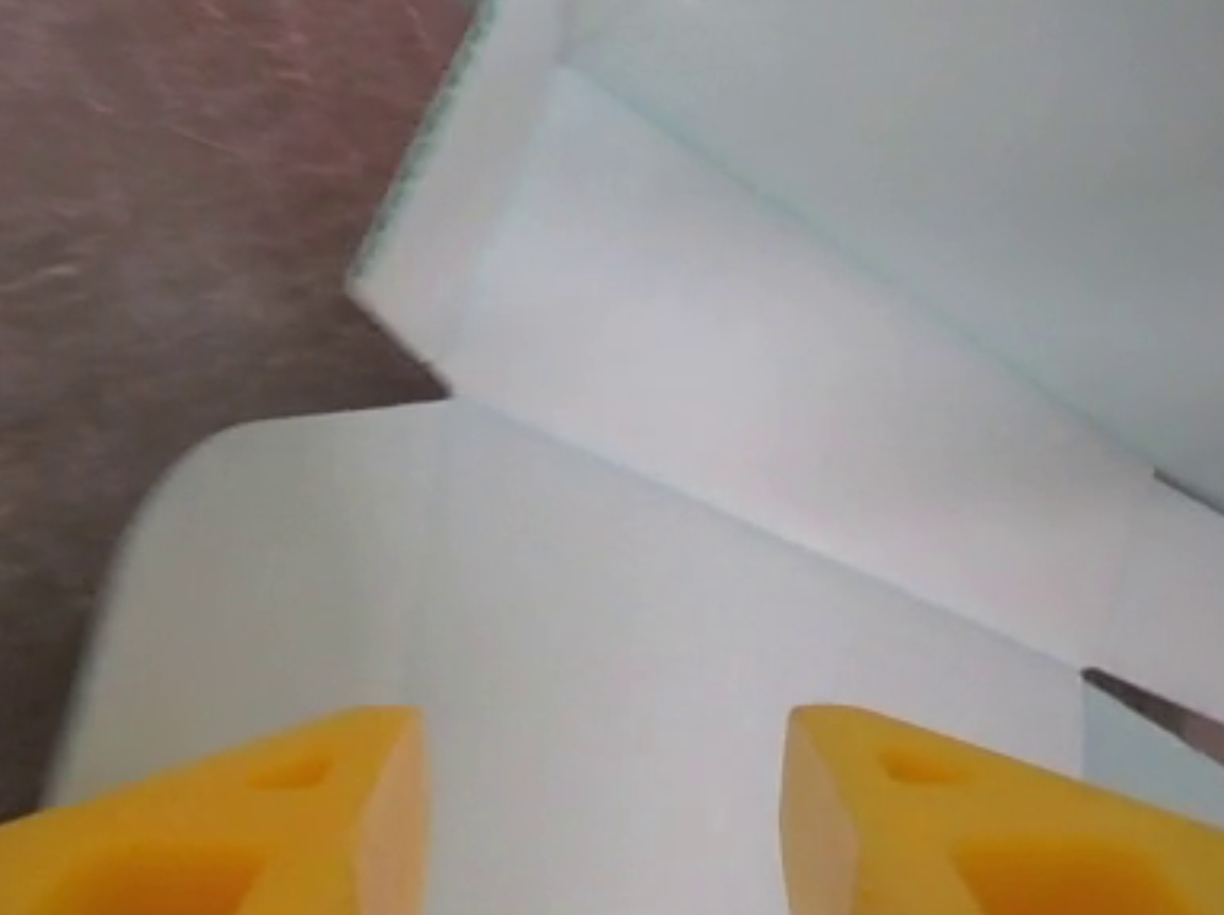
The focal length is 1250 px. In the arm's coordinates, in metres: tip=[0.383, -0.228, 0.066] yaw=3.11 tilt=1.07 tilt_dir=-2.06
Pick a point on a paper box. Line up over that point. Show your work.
Paper box: pixel (542, 589)
Where the gripper would land: (294, 808)
Gap right in the picture ≈ 0.029 m
Gap up in the picture ≈ 0.026 m
Picture right, in the arm's axes = (cos(yaw), sin(yaw)) = (cos(3.11), sin(3.11)) = (-1.000, 0.032)
Picture up, in the arm's axes = (-sin(yaw), cos(yaw)) = (-0.032, -1.000)
Move = gap right × picture right + gap up × picture up = 0.029 × (-1.000, 0.032) + 0.026 × (-0.032, -1.000) = (-0.030, -0.025) m
Target = tip + move = (0.383, -0.228) + (-0.030, -0.025) = (0.353, -0.253) m
Distance to move = √((-0.030)² + (-0.025)²) = 0.039 m
Lined up before the move (within 0.02 m)? 0.039 ≥ 0.02, so no
